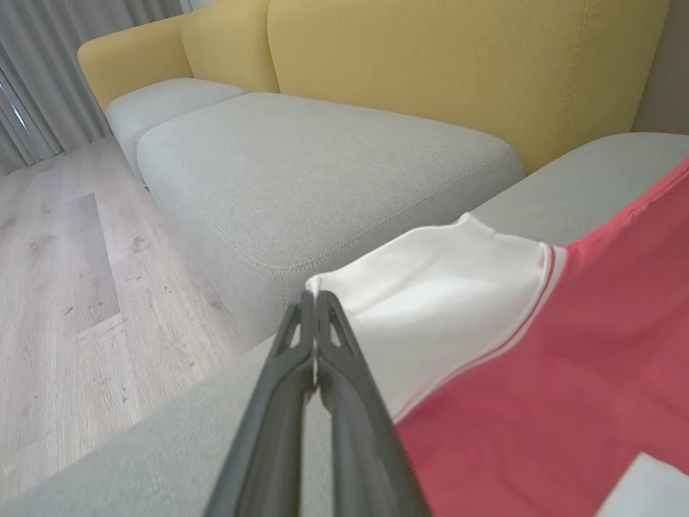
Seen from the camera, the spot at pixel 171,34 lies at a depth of 205.5 centimeters.
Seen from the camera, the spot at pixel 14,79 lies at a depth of 229.9 centimeters.
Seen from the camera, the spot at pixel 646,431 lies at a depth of 20.6 centimeters.
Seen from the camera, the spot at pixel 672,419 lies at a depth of 20.9 centimeters.
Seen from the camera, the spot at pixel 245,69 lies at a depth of 152.6 centimeters.
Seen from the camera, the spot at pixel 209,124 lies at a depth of 100.7 centimeters.
